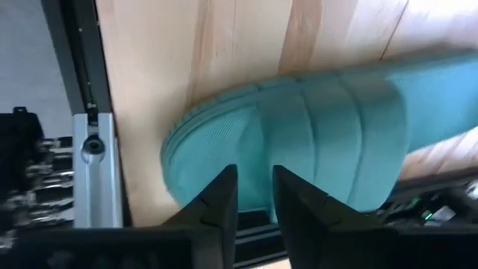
To point right at the teal slide at (334, 124), I need to shift 0.05 metres to the right and 0.01 metres up.
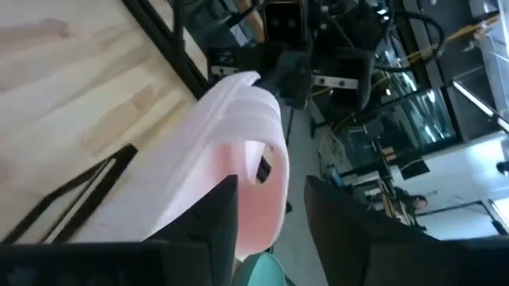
To point right at the pink slide at (215, 137), I need to shift 0.03 metres to the left and 0.00 metres up.
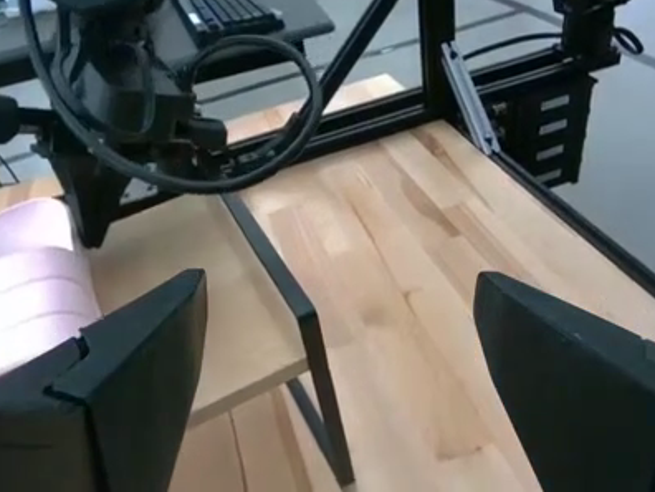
To point right at the pink slide at (0, 312), I need to shift 0.17 metres to the left and 0.10 metres down.
